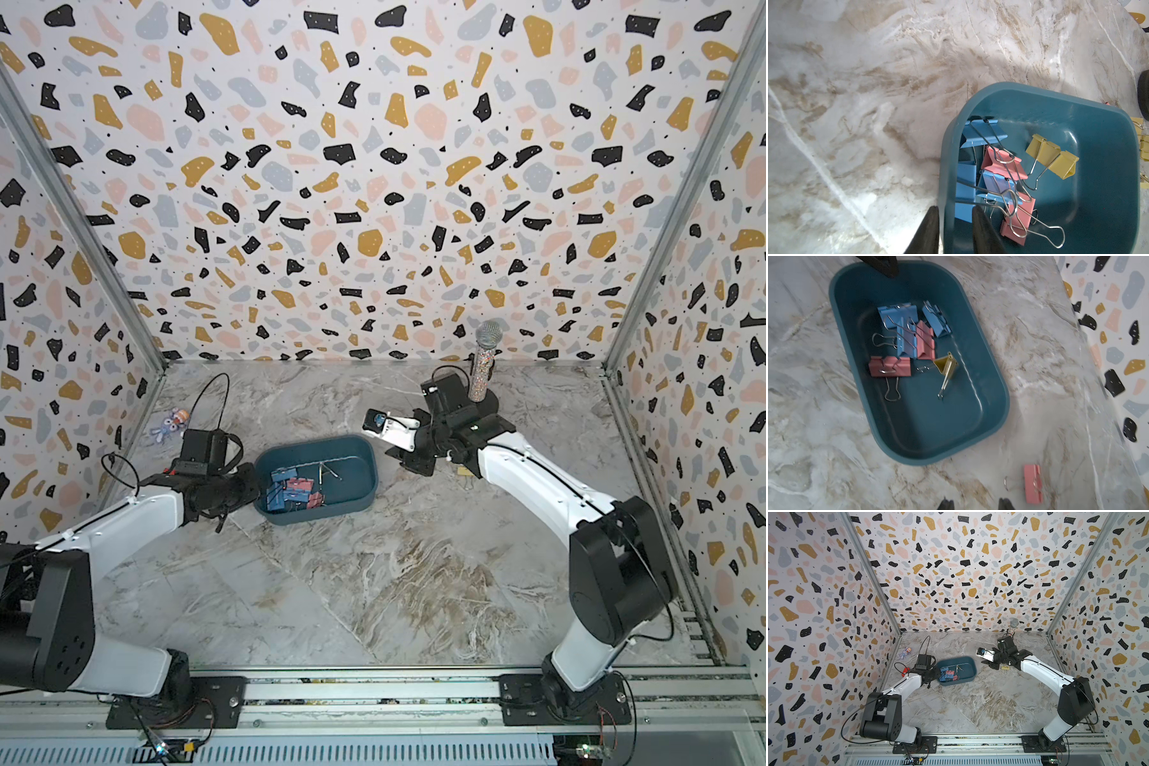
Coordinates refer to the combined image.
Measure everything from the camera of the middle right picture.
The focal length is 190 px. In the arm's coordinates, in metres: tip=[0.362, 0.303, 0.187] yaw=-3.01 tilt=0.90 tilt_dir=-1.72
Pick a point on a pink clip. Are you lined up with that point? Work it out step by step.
Pink clip: pixel (1032, 484)
Where the gripper would land if lowered straight down: (934, 493)
Offset right in the image ≈ 0.141 m
Offset up in the image ≈ 0.012 m
Image right, in the arm's axes = (cos(yaw), sin(yaw)) = (cos(-3.01), sin(-3.01)) = (-0.991, -0.131)
Image up, in the arm's axes = (-sin(yaw), cos(yaw)) = (0.131, -0.991)
Move = offset right · image right + offset up · image up = 0.141 · (-0.991, -0.131) + 0.012 · (0.131, -0.991) = (-0.138, -0.030) m
Target = tip + move = (0.362, 0.303) + (-0.138, -0.030) = (0.224, 0.273) m
Distance to move = √((-0.138)² + (-0.030)²) = 0.141 m
Lined up (within 0.02 m)? 0.141 ≥ 0.02, so no
